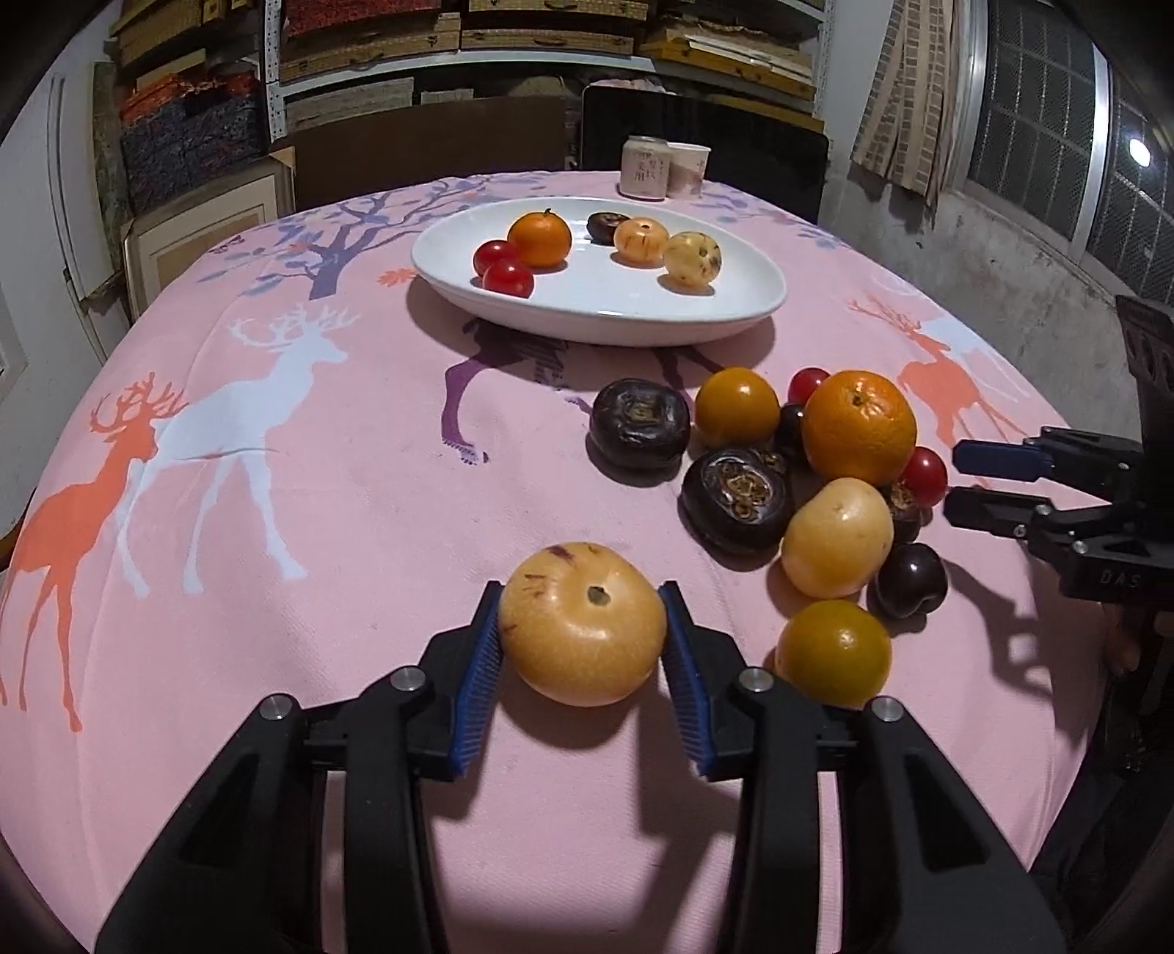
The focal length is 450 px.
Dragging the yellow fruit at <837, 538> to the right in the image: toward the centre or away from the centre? Away from the centre
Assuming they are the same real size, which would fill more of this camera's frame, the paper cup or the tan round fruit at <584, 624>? The tan round fruit
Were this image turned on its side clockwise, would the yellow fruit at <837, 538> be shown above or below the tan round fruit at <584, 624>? Below
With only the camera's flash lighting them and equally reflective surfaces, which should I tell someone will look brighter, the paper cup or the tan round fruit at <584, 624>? The tan round fruit
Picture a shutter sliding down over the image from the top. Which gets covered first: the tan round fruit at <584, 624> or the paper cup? The paper cup
